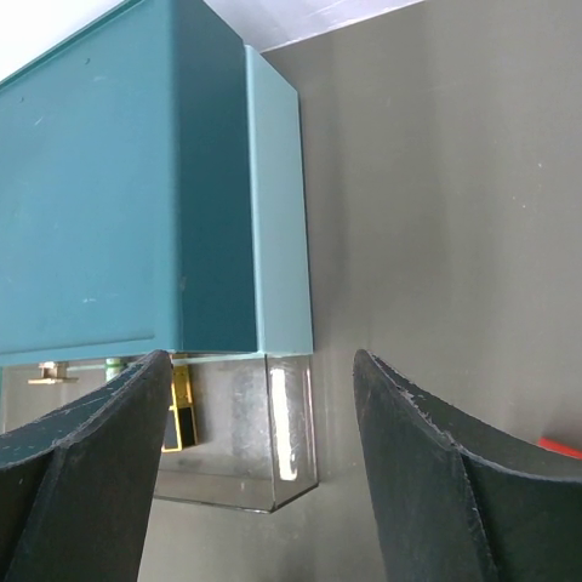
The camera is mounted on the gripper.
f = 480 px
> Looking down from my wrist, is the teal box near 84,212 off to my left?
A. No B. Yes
B. Yes
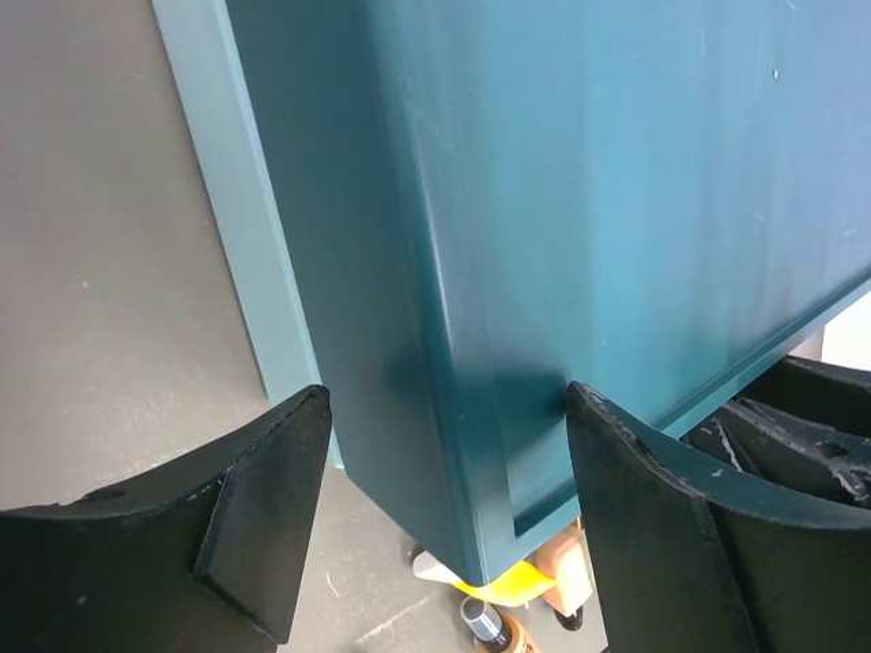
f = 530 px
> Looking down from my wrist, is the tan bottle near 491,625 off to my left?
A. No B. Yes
A. No
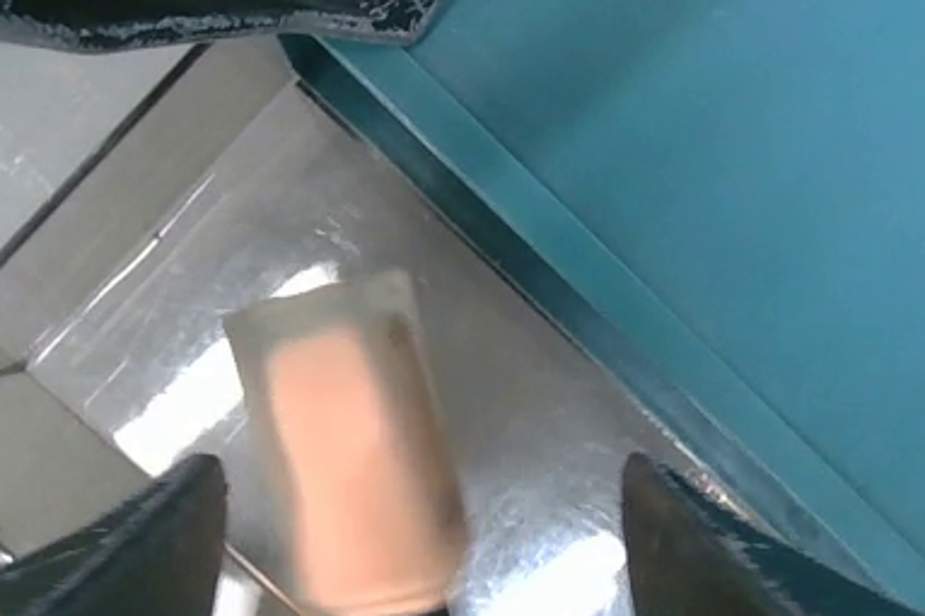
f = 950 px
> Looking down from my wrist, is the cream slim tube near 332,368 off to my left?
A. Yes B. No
A. Yes
